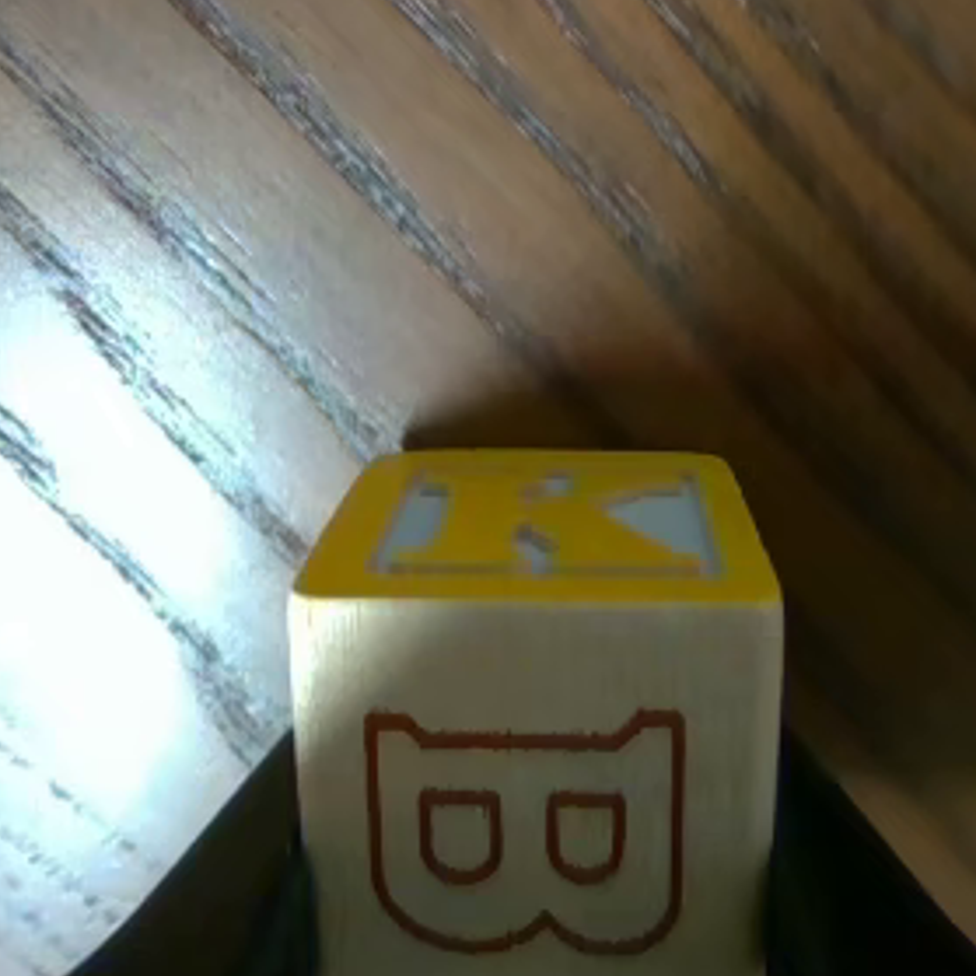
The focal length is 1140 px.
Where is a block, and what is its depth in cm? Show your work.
Location: (536, 599)
Opposite edges: (299, 741), (774, 741)
Size in the image = 774 − 299 = 475 px
Real size ≈ 3.0 cm
Distance from the camera = focal length × real size / size in the image = 1140 × 3.0 / 475 = 7.2 cm
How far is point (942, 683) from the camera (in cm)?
10.0
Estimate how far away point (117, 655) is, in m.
0.107
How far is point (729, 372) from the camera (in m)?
0.095
